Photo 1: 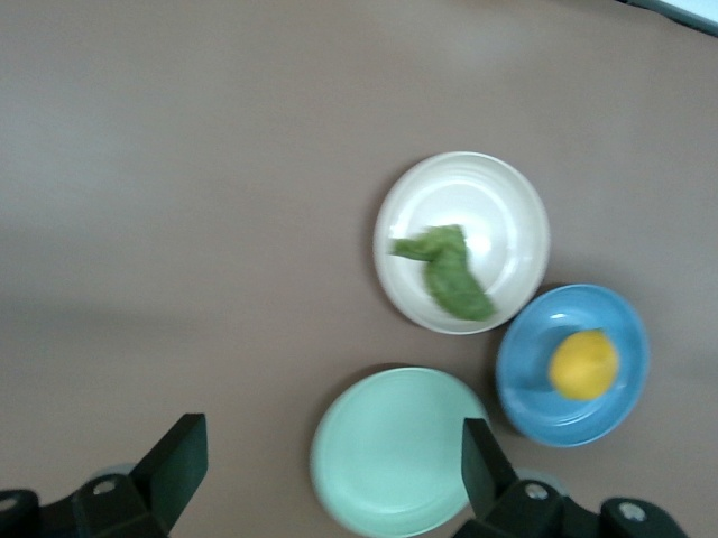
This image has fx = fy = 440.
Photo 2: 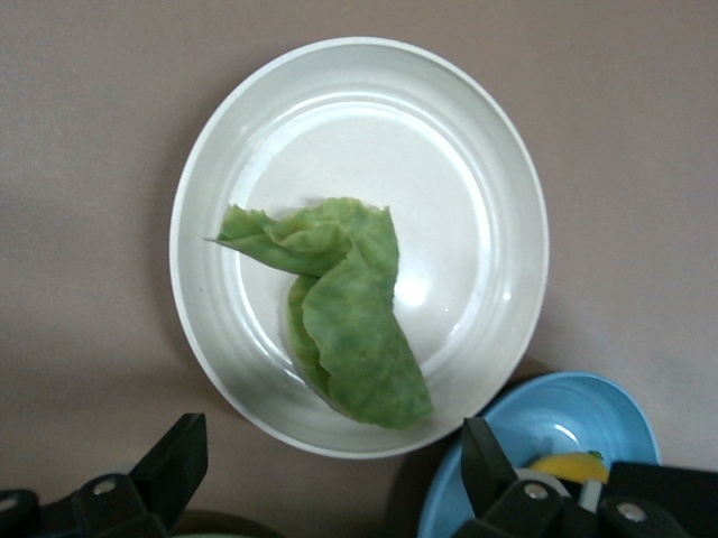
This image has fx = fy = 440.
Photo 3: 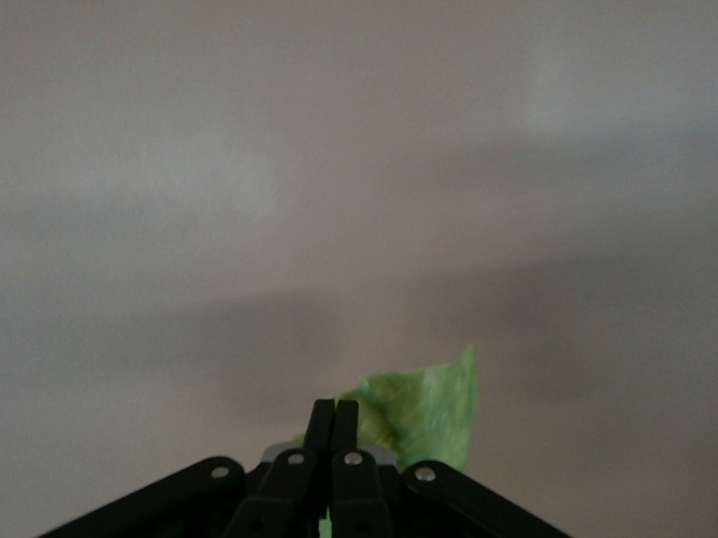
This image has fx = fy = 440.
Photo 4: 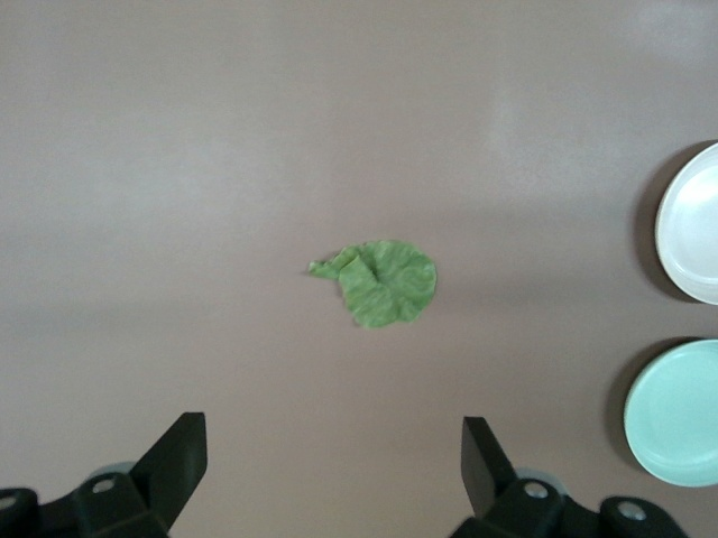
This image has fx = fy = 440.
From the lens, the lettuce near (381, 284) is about 516 mm away.
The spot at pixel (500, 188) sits 512 mm from the camera.
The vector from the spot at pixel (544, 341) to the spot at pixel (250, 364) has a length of 369 mm.
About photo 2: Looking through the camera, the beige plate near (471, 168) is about 245 mm away.
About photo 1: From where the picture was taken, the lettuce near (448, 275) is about 467 mm away.
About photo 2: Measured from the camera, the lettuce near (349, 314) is 194 mm away.
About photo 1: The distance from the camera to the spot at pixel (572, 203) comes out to 523 mm.
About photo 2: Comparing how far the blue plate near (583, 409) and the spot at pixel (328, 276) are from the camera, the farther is the blue plate near (583, 409).
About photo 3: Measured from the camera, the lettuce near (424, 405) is 223 mm away.
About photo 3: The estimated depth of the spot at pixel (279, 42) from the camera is 298 mm.
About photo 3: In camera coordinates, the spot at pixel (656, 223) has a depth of 318 mm.
